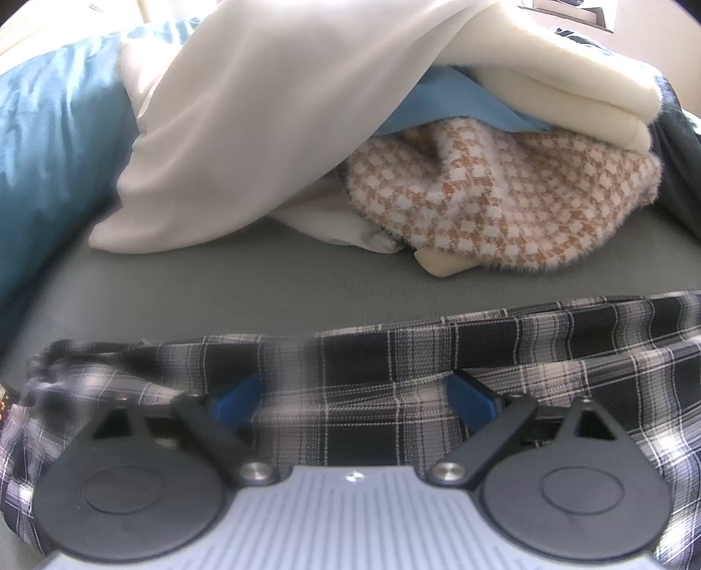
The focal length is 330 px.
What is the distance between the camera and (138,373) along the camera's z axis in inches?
6.43

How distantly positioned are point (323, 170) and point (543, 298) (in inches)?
5.84

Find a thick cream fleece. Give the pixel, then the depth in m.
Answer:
(547, 88), 0.144 m

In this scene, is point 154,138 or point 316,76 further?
point 154,138

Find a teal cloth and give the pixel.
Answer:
[53,154]

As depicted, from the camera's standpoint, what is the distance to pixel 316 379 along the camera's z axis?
0.154 meters

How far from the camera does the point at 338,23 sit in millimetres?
121

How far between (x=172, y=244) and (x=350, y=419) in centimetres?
20.7

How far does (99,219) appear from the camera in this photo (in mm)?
308

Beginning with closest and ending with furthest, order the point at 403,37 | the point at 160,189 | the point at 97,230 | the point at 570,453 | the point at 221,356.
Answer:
the point at 570,453
the point at 403,37
the point at 221,356
the point at 160,189
the point at 97,230

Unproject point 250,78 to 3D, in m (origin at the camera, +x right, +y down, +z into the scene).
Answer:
(-0.056, -0.126, 0.146)

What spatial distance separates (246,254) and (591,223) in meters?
0.233

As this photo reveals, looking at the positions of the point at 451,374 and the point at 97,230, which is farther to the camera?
the point at 97,230

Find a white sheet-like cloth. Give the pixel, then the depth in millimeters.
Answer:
(263, 131), 165 millimeters

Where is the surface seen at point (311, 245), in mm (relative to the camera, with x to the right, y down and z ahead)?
(-28, -41, 224)

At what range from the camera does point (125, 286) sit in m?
0.236

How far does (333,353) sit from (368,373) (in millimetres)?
19

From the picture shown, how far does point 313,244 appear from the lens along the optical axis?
0.224 metres

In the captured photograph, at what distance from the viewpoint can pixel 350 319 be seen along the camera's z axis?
18.4cm

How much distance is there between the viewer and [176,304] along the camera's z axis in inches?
8.39
